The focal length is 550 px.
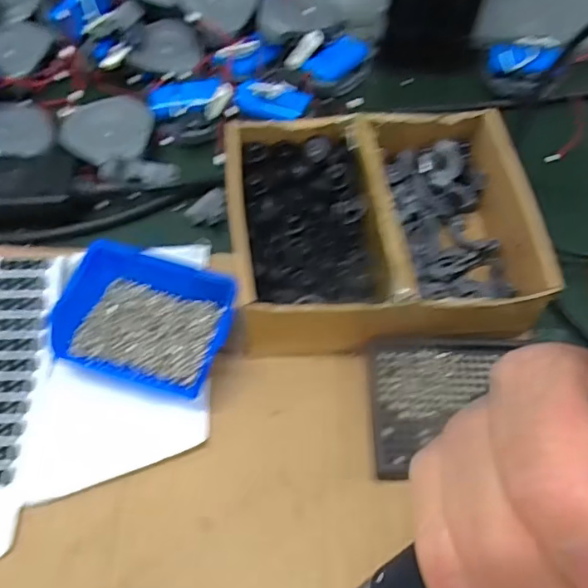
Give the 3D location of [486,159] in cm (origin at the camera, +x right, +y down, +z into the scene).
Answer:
(14.9, -10.4, 42.3)

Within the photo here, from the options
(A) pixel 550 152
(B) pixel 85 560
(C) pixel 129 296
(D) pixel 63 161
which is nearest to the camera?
(B) pixel 85 560

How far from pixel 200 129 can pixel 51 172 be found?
0.129m

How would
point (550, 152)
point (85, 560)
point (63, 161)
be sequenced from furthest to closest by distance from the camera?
1. point (550, 152)
2. point (63, 161)
3. point (85, 560)

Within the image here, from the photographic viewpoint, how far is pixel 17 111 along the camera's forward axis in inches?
18.87

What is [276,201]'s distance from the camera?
41.3 cm

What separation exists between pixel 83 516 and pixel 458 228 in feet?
1.145

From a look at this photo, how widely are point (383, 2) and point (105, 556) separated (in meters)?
0.513

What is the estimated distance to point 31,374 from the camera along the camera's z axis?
0.366 metres

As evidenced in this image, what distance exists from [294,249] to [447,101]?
0.243 meters

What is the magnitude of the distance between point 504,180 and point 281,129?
169 millimetres

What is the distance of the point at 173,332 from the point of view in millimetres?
380

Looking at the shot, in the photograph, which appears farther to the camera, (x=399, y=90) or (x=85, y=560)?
(x=399, y=90)

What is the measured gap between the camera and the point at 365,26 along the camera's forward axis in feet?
1.776

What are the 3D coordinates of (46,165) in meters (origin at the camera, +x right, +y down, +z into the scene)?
(-0.198, -0.103, 0.436)

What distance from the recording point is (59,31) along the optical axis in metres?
0.527

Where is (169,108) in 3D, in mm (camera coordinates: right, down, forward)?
(-111, -166, 487)

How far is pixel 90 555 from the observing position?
0.314 meters

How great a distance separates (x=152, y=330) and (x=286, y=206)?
13.5 centimetres

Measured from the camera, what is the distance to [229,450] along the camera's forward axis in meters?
0.345

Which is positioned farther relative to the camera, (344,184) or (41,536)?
(344,184)

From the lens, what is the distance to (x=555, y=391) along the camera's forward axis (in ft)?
0.371

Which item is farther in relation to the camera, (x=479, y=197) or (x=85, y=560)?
(x=479, y=197)
